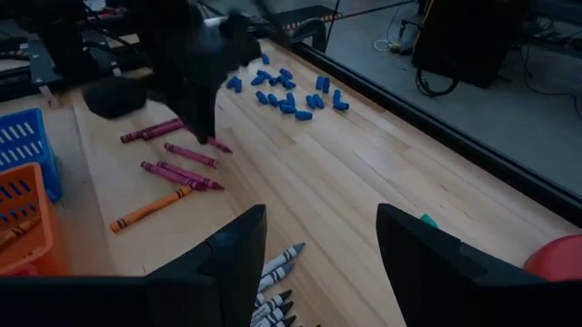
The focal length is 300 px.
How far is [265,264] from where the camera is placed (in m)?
0.26

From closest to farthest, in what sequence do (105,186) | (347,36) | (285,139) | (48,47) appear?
(105,186) < (285,139) < (48,47) < (347,36)

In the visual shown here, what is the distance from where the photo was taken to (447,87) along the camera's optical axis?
2102mm

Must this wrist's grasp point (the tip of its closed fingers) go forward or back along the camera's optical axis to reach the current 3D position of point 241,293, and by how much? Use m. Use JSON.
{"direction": "back", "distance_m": 0.036}

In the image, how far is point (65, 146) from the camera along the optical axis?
1.238 ft

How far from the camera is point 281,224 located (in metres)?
0.29

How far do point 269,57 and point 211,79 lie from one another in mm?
322

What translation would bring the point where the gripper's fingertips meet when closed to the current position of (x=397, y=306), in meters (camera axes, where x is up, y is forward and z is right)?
(-0.095, 0.124, 0.071)

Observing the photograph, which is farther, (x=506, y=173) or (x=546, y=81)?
(x=546, y=81)

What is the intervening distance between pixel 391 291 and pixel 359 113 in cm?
26.1

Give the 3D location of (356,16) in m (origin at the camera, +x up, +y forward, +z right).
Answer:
(1.632, 3.245, 0.677)

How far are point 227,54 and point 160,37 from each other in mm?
63

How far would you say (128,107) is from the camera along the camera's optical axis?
0.26 m

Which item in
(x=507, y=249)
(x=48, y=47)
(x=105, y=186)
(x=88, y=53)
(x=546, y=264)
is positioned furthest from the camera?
(x=88, y=53)

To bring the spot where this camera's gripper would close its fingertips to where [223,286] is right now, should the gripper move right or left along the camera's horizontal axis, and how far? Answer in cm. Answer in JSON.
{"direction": "left", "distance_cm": 2.5}

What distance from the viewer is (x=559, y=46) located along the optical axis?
206.4 centimetres

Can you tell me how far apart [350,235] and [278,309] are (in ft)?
0.31

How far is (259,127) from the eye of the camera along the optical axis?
40.7 centimetres

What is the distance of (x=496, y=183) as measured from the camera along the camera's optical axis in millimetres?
333

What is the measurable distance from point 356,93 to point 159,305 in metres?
0.47

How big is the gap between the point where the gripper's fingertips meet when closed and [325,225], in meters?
0.19

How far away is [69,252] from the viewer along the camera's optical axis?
268 millimetres

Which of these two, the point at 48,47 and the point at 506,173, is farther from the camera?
the point at 48,47

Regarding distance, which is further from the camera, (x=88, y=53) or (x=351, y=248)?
(x=88, y=53)

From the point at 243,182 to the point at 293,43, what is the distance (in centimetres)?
36.2

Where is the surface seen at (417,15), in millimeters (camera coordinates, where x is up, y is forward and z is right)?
(1498, 2953, 1241)

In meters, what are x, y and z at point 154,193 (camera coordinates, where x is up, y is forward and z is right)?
(-0.031, 0.321, -0.154)
